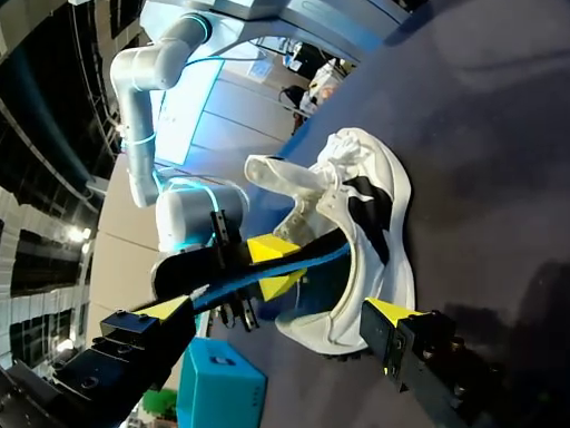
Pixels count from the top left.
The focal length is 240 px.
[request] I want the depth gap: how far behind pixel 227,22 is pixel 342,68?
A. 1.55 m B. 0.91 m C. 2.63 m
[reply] A
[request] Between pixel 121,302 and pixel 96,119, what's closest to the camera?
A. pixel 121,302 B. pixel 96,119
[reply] A
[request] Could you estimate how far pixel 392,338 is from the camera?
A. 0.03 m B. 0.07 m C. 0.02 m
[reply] B
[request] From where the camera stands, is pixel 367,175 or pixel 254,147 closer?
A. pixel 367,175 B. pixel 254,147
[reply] A
